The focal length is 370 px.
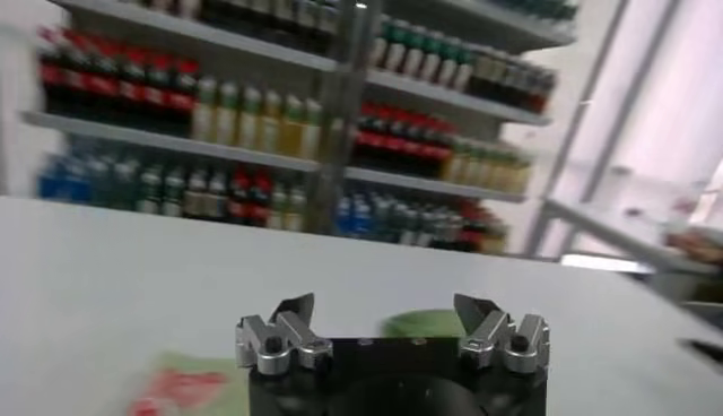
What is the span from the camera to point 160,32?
4.414ft

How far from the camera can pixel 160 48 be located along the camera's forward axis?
52.95 inches

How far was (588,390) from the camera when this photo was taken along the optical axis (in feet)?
1.32

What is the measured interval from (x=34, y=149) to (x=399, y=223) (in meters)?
1.41

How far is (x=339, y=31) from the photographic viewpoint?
4.198 ft

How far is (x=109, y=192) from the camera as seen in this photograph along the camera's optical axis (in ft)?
3.99

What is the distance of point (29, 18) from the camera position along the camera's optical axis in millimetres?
1362

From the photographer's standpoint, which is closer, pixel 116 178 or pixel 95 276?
pixel 95 276

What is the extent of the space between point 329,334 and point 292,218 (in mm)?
1068

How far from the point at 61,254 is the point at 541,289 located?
0.67 metres

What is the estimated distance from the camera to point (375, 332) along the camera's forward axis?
407 millimetres

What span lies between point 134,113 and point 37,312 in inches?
41.30

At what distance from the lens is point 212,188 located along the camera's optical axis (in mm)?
1313

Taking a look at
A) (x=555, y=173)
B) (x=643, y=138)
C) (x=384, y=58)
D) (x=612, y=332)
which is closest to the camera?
(x=612, y=332)

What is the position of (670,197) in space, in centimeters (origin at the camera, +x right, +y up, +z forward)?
(209.5, 11.3, 250.2)

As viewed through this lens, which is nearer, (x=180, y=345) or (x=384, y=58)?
(x=180, y=345)

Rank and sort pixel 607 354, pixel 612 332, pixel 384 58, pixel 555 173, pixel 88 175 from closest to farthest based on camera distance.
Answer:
pixel 607 354
pixel 612 332
pixel 88 175
pixel 384 58
pixel 555 173

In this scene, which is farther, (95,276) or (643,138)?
(643,138)

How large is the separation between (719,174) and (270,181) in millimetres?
3416

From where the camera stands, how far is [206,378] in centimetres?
29.8

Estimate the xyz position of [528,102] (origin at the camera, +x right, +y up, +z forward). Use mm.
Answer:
(717, 479, 1596)

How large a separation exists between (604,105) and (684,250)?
1.52m

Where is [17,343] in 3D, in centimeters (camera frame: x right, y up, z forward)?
(-26.6, -10.0, 28.6)
